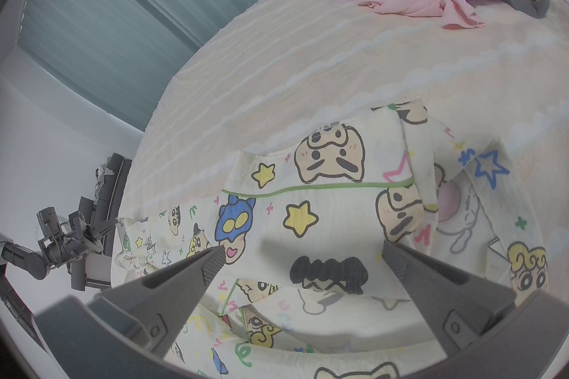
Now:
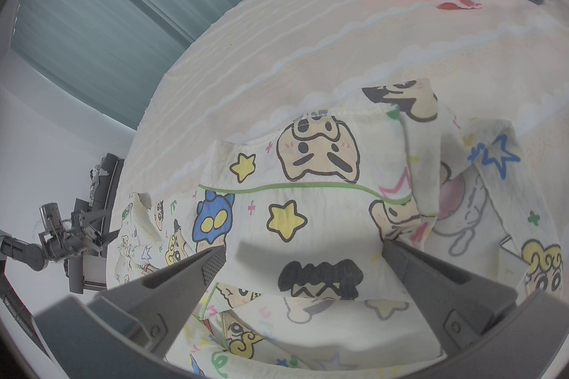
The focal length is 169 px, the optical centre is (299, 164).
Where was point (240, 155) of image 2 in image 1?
[261, 165]
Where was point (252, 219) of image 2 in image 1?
[269, 219]
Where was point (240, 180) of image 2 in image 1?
[261, 186]
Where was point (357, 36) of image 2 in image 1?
[367, 55]
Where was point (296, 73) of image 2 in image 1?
[310, 88]
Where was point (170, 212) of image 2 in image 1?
[189, 216]
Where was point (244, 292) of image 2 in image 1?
[263, 287]
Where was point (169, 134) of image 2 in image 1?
[182, 139]
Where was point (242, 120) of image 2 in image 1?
[259, 130]
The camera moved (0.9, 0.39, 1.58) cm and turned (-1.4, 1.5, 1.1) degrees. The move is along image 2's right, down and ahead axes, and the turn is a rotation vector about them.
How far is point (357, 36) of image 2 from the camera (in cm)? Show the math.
In image 1: (367, 55)
Lens distortion: too large to triangulate
Estimated depth ≈ 13.3 cm
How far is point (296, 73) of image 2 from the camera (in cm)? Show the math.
In image 1: (310, 88)
Lens distortion: too large to triangulate
Estimated depth ≈ 15.3 cm
